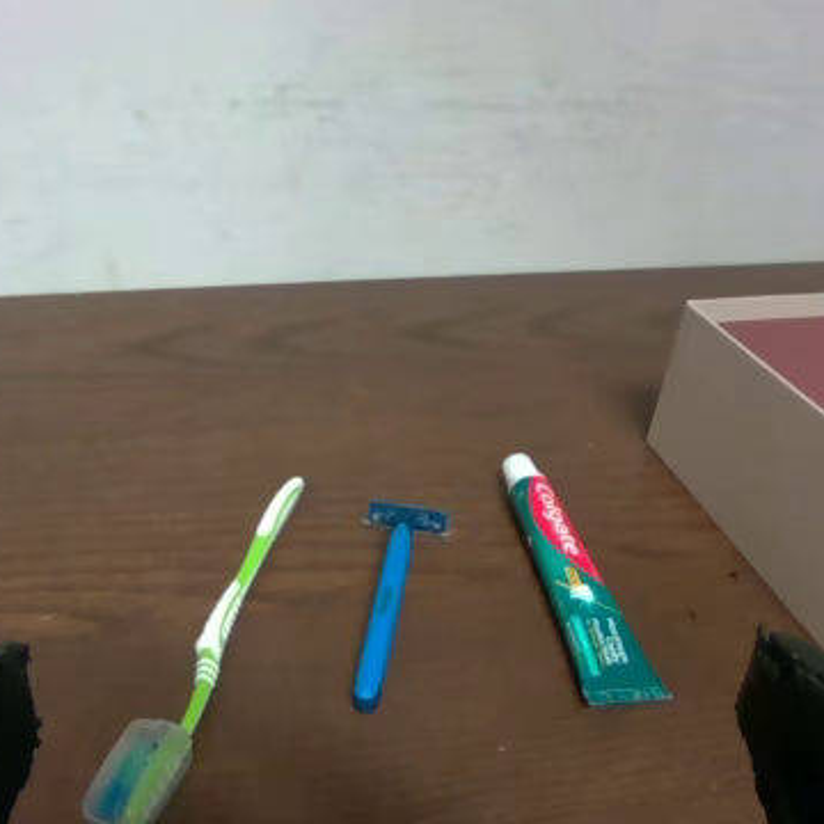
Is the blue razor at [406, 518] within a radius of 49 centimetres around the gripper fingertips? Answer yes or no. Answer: Yes
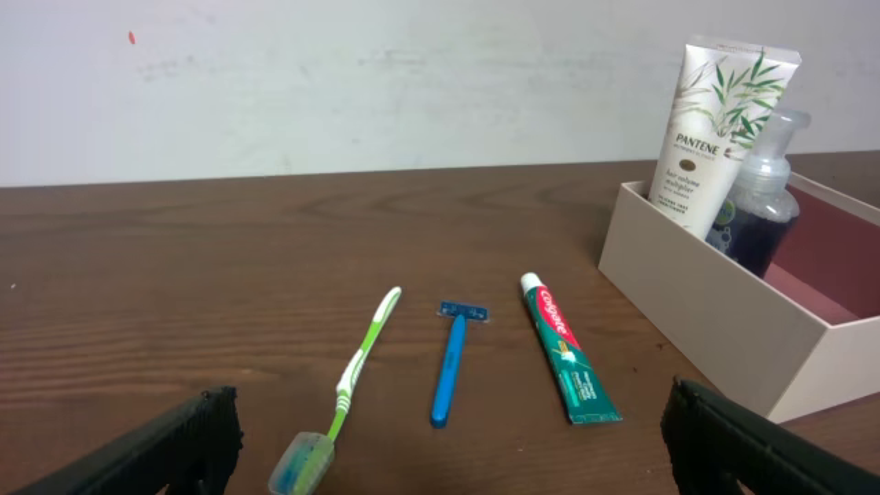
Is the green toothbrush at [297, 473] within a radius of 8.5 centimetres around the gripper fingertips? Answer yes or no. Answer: No
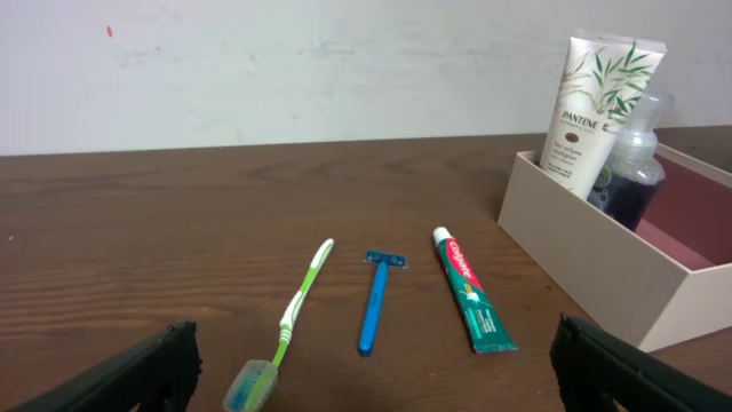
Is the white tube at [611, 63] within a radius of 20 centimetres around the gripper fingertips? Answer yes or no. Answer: No
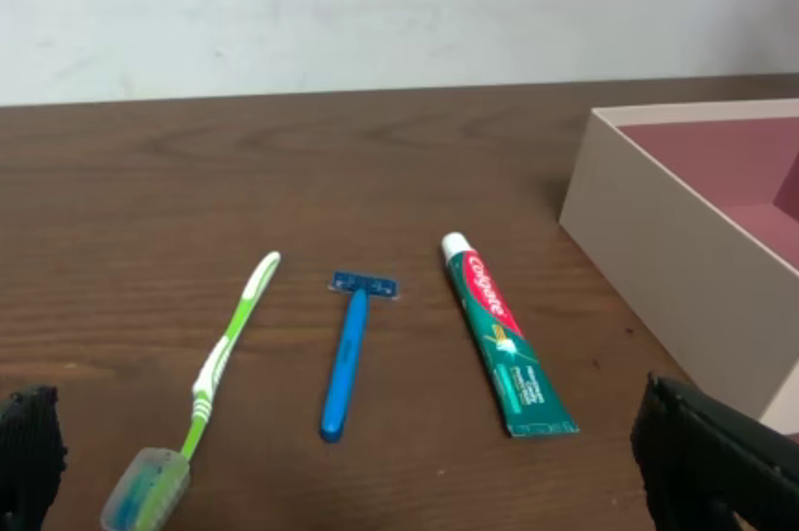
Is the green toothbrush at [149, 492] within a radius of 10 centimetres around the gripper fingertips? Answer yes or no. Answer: No
